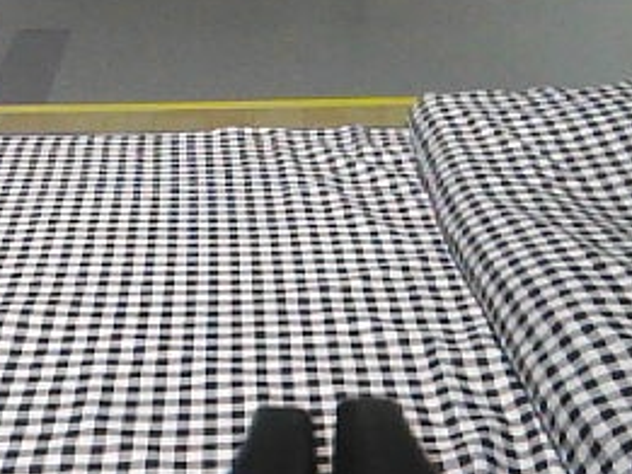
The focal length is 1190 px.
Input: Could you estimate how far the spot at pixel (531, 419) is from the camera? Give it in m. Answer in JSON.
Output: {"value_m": 0.91}
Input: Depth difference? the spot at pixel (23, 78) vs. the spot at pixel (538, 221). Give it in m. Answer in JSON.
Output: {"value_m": 1.97}
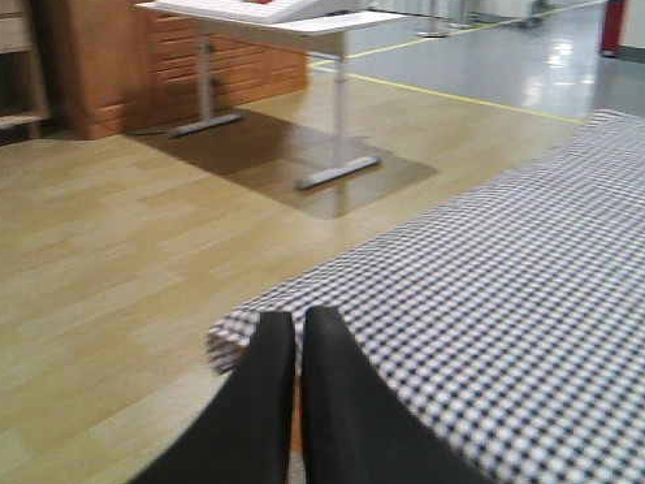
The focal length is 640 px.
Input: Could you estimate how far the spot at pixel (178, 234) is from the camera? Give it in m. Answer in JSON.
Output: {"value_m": 2.36}
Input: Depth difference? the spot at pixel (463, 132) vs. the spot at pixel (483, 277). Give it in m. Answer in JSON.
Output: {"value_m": 2.48}
